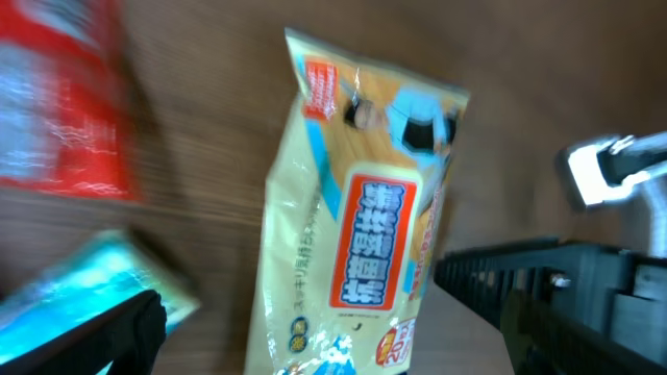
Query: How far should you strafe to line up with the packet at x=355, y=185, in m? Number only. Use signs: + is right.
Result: 0.014
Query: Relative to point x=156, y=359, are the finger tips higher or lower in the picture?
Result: higher
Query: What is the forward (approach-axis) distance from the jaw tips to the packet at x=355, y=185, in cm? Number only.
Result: 11.3
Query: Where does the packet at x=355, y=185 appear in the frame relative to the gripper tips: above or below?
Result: above
